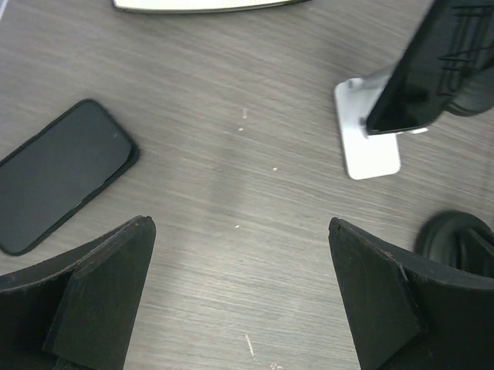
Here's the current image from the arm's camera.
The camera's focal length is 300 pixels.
Where would you grab the white stand @ (x=371, y=156), its right or left side, to pull it out toward the nearest side edge of the image?
[A] right
[B] left
Answer:
[A]
If the phone slid a bit rightward in the camera's view, would the room between it and the gripper become larger or smaller?
[A] larger
[B] smaller
Answer:
[B]
Reading the photo left to right like a line of English text, do you come to the phone after or before the photo's centre?
[A] before
[B] after
Answer:
[A]
